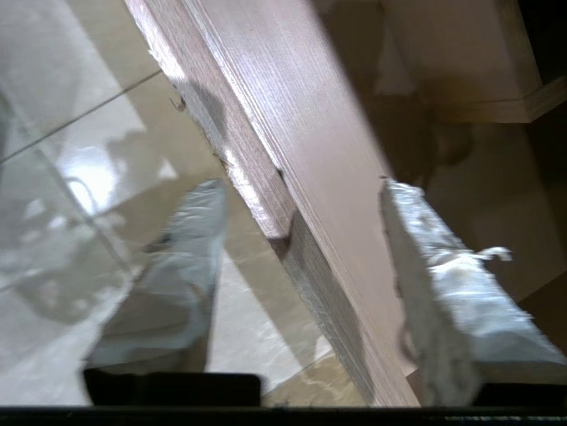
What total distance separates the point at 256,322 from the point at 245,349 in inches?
2.12

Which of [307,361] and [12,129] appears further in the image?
[307,361]

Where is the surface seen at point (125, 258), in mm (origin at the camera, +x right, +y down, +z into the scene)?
(-249, 72, 588)

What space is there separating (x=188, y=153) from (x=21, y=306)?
35.0 centimetres

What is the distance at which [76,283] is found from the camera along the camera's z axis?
58.1 cm

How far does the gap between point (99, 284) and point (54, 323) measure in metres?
0.095

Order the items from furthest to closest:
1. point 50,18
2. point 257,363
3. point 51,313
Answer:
point 257,363
point 51,313
point 50,18

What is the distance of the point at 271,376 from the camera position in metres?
0.690

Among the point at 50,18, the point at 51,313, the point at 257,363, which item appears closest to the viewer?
the point at 50,18

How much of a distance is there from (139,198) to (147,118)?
121 millimetres

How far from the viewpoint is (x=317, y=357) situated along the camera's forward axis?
70.4 centimetres

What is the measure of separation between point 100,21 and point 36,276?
0.387 metres

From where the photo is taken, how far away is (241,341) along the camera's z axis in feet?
2.169

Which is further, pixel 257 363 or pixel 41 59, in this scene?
pixel 257 363

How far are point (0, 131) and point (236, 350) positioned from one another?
0.496 meters

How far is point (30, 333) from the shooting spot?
0.582 meters

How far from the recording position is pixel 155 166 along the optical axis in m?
0.572

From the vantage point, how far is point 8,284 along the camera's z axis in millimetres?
558

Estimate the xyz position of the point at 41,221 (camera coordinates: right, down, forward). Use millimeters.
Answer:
(-360, 13, 552)

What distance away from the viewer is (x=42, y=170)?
538mm

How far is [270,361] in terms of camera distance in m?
0.682

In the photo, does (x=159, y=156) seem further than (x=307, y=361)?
No

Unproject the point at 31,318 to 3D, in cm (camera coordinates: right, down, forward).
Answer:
(-39.4, 16.5, 57.8)
